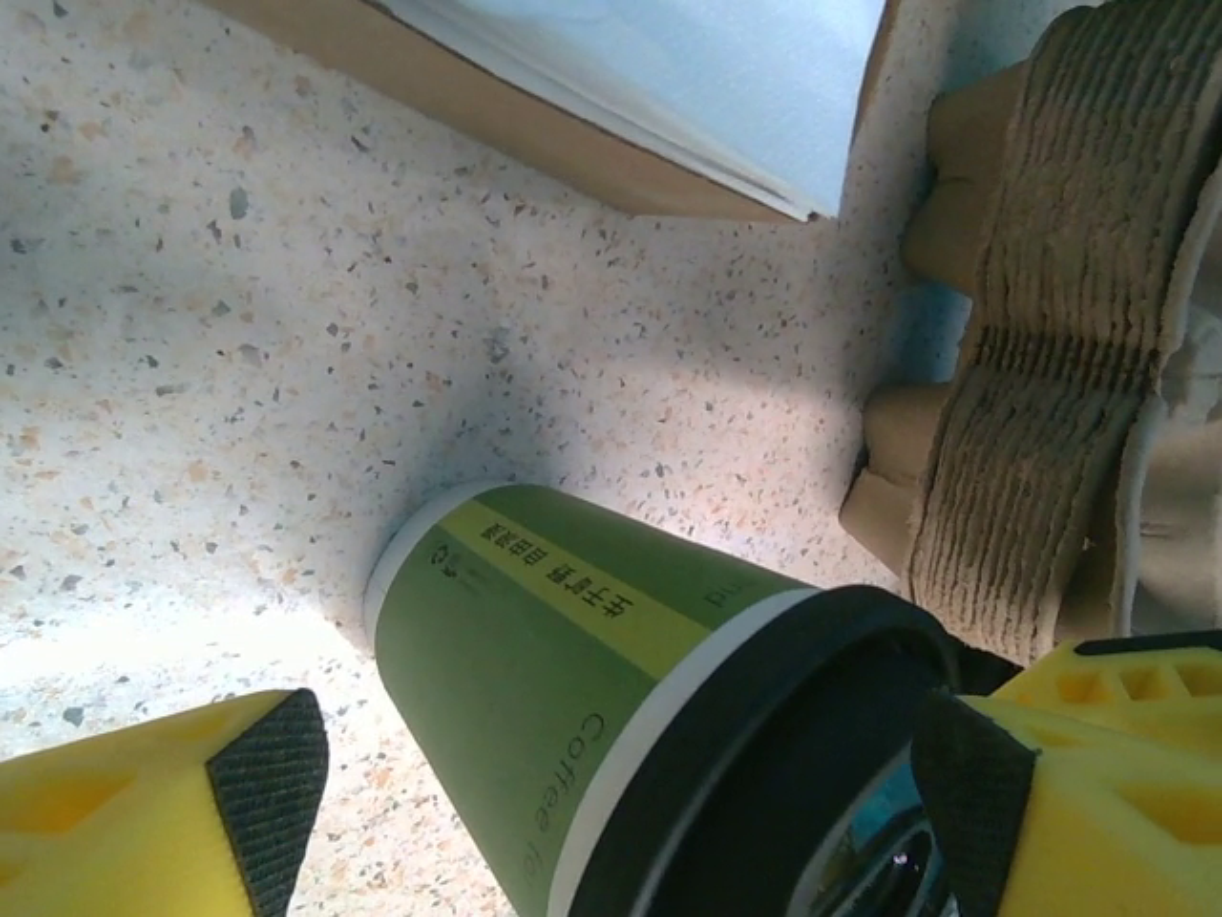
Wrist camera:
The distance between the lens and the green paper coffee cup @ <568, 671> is 5 inches.
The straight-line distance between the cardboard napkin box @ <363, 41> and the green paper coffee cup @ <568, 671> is 4 inches.
